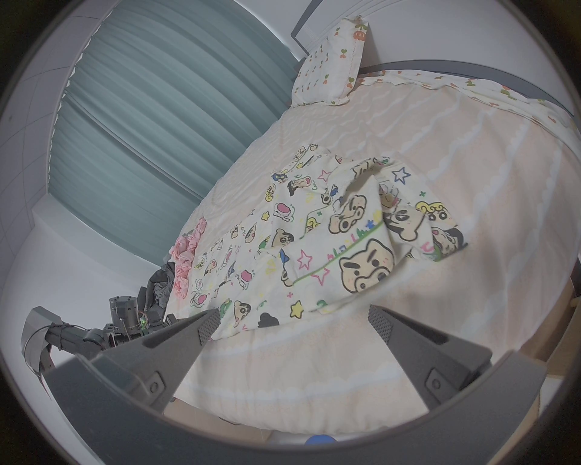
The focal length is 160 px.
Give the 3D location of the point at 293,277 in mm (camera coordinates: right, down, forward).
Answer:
(3, 56, 191)

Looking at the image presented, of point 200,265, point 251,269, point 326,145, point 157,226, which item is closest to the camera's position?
point 251,269

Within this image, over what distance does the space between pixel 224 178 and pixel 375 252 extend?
1248 millimetres

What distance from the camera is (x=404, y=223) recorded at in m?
0.12

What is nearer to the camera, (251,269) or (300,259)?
(300,259)

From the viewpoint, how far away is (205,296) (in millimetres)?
351

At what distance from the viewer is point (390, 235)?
13.0cm

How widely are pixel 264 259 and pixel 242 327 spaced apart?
115mm

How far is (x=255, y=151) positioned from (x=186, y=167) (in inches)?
38.83

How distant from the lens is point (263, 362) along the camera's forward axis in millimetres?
179

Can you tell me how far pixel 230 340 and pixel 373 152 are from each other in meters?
0.42

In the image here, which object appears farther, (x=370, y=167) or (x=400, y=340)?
(x=370, y=167)

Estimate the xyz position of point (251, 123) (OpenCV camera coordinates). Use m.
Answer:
(-0.358, -1.004, 1.247)

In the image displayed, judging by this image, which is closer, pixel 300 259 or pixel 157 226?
pixel 300 259

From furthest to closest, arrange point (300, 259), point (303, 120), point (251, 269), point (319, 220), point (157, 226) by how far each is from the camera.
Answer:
point (157, 226) > point (303, 120) > point (251, 269) > point (319, 220) > point (300, 259)

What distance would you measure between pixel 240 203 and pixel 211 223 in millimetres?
234

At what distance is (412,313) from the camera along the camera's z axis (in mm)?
108

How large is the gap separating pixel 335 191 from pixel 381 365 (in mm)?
220

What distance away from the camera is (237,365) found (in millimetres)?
201

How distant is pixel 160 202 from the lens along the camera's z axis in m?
1.50

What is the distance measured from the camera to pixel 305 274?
0.18m

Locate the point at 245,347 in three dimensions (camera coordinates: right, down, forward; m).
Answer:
(-0.072, 0.182, 0.212)

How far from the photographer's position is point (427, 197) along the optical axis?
14.3 cm
